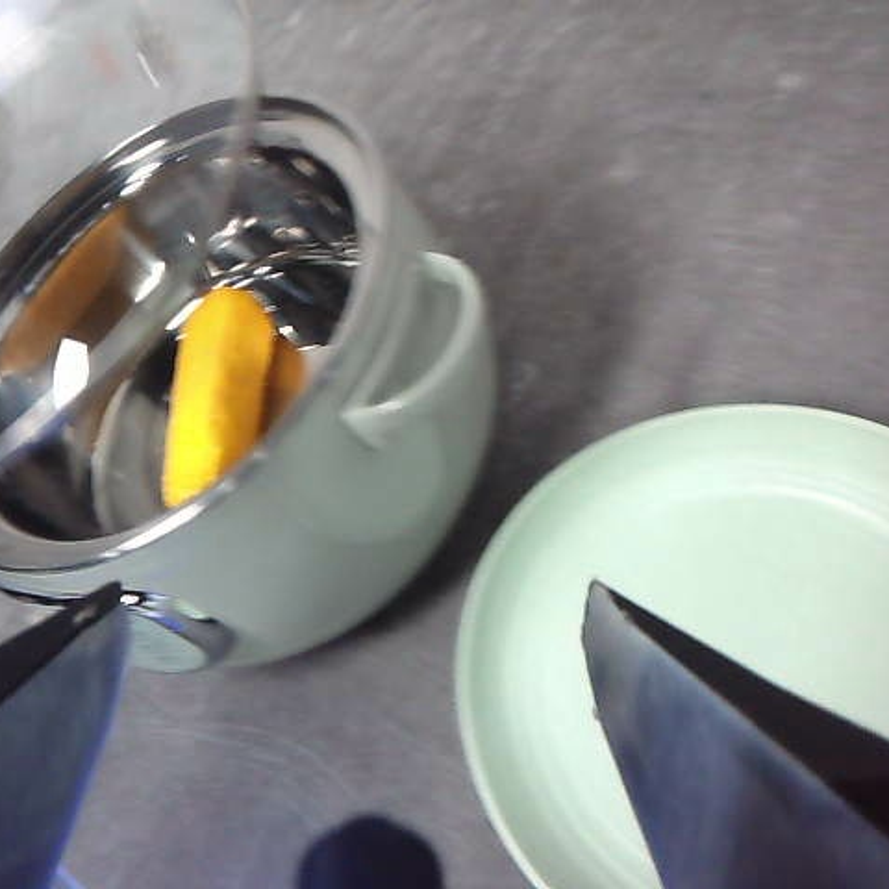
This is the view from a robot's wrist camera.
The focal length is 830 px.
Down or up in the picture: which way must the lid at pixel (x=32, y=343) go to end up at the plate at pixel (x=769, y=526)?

down

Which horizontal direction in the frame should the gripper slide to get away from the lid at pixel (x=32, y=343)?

right

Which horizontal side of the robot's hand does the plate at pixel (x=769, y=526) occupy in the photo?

right

